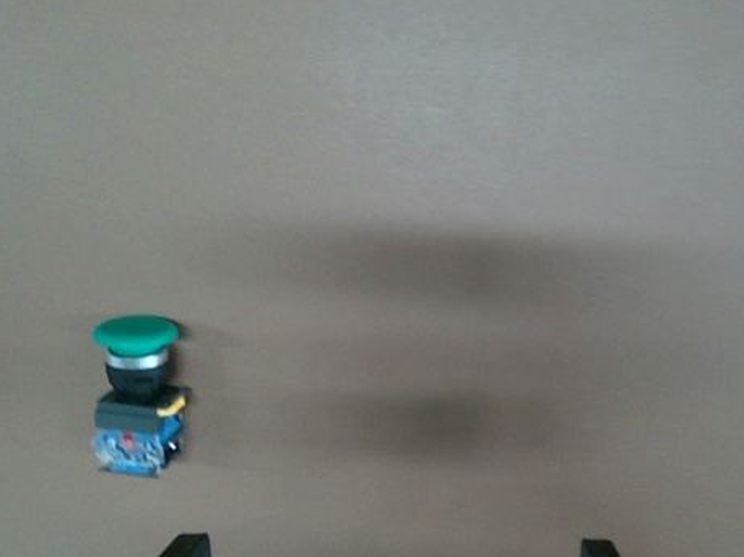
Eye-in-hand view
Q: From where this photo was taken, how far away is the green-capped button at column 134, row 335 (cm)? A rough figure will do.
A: Depth: 30cm.
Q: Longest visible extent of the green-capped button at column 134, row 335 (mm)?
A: Best guess, 39mm.
